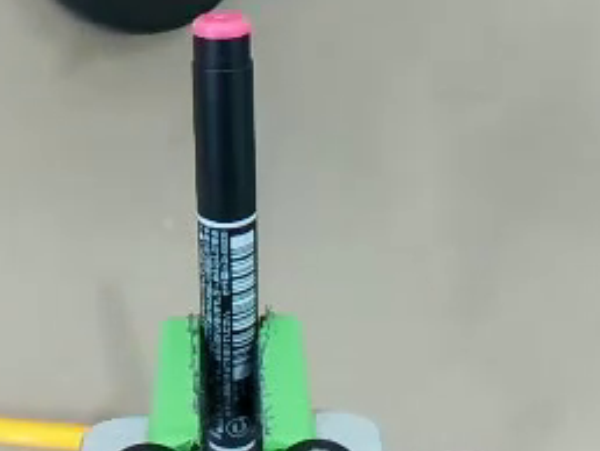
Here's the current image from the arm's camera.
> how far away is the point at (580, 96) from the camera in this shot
0.323 m
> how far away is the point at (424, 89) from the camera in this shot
0.307 m
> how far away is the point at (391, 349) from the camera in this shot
0.283 m
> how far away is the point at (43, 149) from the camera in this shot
0.271 m
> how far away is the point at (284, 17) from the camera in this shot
0.300 m
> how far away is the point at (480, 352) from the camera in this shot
0.290 m
